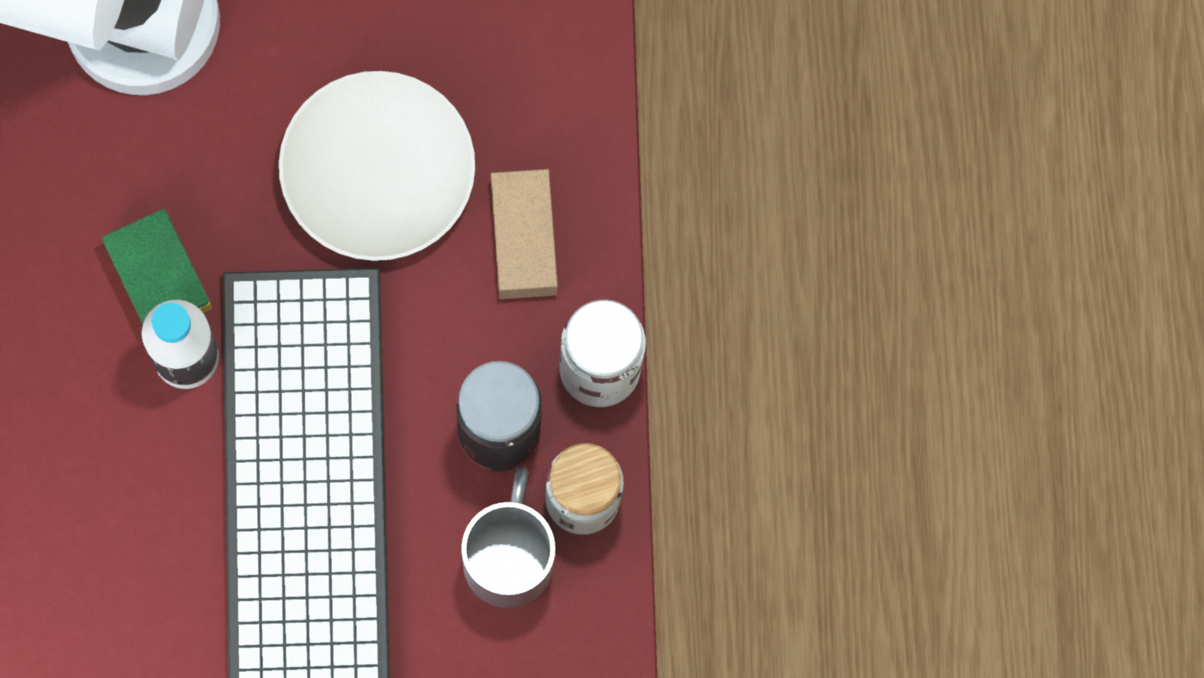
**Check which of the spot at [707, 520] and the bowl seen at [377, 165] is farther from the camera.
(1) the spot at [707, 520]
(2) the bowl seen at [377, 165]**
(1)

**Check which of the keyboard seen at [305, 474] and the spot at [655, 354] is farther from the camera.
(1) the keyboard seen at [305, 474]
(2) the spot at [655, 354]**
(2)

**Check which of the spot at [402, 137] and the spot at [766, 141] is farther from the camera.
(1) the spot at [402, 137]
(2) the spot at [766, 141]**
(2)

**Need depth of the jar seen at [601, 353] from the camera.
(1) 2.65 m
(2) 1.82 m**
(1)

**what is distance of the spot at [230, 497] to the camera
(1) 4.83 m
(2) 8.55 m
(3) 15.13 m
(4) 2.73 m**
(4)

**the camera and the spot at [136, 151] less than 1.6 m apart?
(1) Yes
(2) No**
(2)

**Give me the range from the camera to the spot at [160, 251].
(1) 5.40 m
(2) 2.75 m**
(2)

